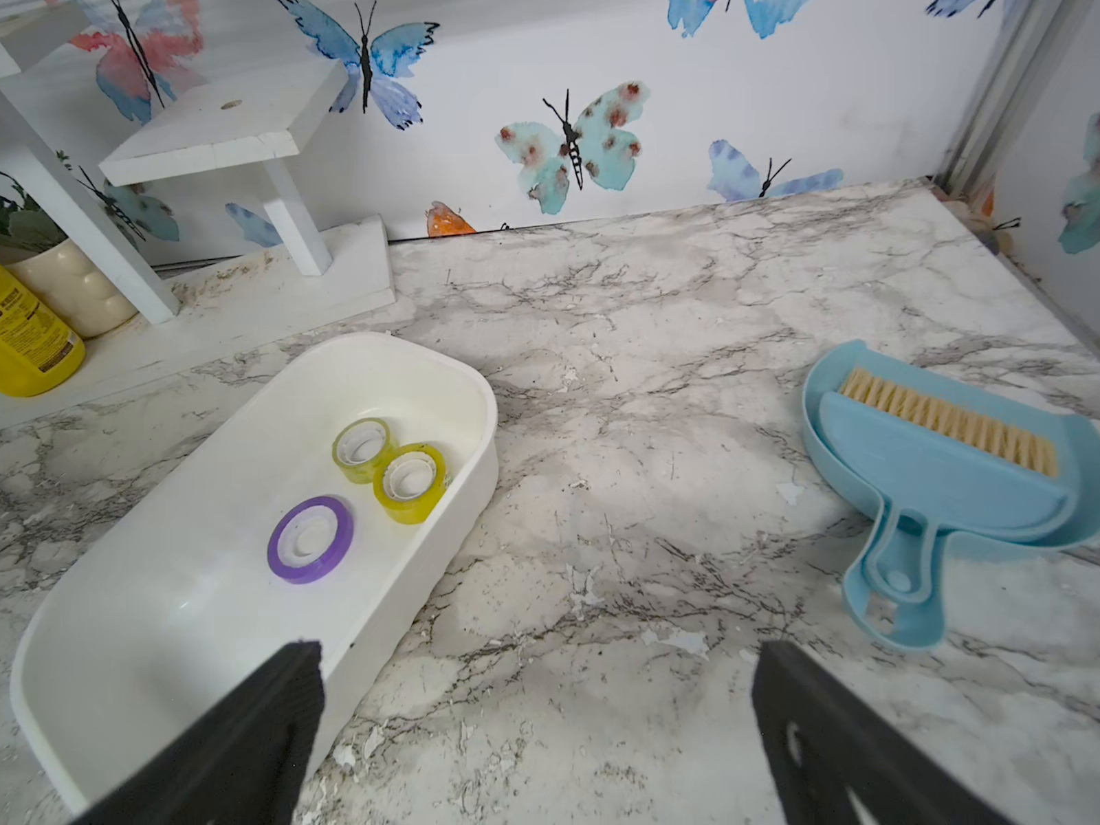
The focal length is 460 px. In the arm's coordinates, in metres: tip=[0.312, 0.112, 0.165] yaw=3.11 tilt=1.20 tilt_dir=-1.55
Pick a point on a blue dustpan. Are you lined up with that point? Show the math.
Blue dustpan: pixel (1060, 537)
Spot straight below the gripper: (578, 774)
Gap right in the image ≈ 0.237 m
Gap up in the image ≈ 0.082 m
Image right, in the arm's axes = (cos(yaw), sin(yaw)) = (cos(3.11), sin(3.11)) = (-1.000, 0.032)
Image up, in the arm's axes = (-sin(yaw), cos(yaw)) = (-0.032, -1.000)
Move = gap right * image right + gap up * image up = 0.237 * (-1.000, 0.032) + 0.082 * (-0.032, -1.000) = (-0.240, -0.074) m
Goal = tip + move = (0.312, 0.112) + (-0.240, -0.074) = (0.072, 0.038) m
Distance to move = sqrt((-0.240)^2 + (-0.074)^2) = 0.251 m
Lined up (within 0.02 m)? 0.251 >= 0.02, so no
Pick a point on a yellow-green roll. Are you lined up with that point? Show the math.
Yellow-green roll: pixel (364, 445)
Spot straight below the gripper: (578, 774)
Gap right in the image ≈ -0.134 m
Gap up in the image ≈ 0.171 m
Image right, in the arm's axes = (cos(yaw), sin(yaw)) = (cos(3.11), sin(3.11)) = (-1.000, 0.032)
Image up, in the arm's axes = (-sin(yaw), cos(yaw)) = (-0.032, -1.000)
Move = gap right * image right + gap up * image up = -0.134 * (-1.000, 0.032) + 0.171 * (-0.032, -1.000) = (0.129, -0.175) m
Goal = tip + move = (0.312, 0.112) + (0.129, -0.175) = (0.441, -0.063) m
Distance to move = sqrt(0.129^2 + (-0.175)^2) = 0.217 m
Lined up (within 0.02 m)? 0.217 >= 0.02, so no
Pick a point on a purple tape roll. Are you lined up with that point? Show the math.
Purple tape roll: pixel (322, 517)
Spot straight below the gripper: (578, 774)
Gap right in the image ≈ -0.157 m
Gap up in the image ≈ 0.127 m
Image right, in the arm's axes = (cos(yaw), sin(yaw)) = (cos(3.11), sin(3.11)) = (-1.000, 0.032)
Image up, in the arm's axes = (-sin(yaw), cos(yaw)) = (-0.032, -1.000)
Move = gap right * image right + gap up * image up = -0.157 * (-1.000, 0.032) + 0.127 * (-0.032, -1.000) = (0.153, -0.132) m
Goal = tip + move = (0.312, 0.112) + (0.153, -0.132) = (0.465, -0.020) m
Distance to move = sqrt(0.153^2 + (-0.132)^2) = 0.202 m
Lined up (within 0.02 m)? 0.202 >= 0.02, so no
